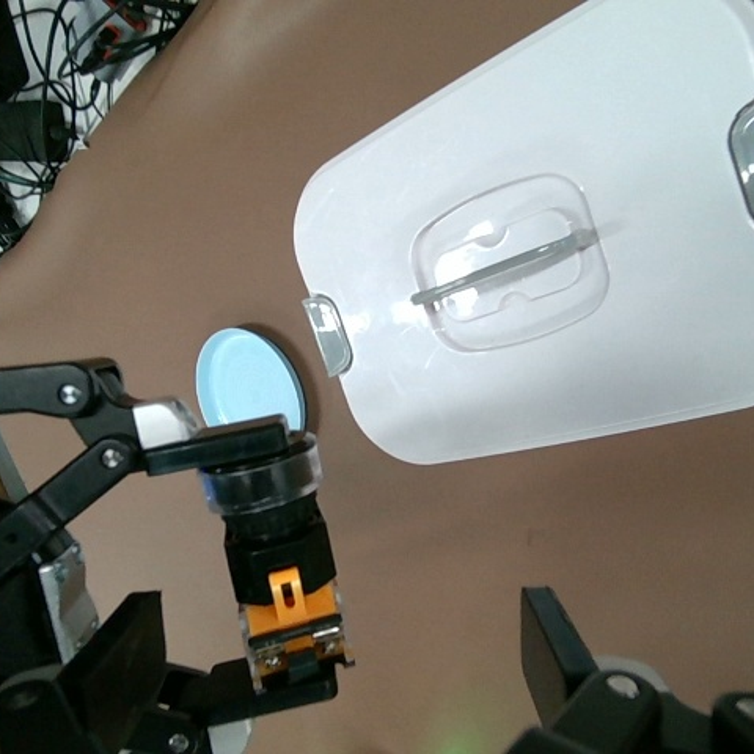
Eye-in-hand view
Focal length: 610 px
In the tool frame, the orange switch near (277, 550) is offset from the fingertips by 2 cm to the left, 1 cm up and 2 cm forward.
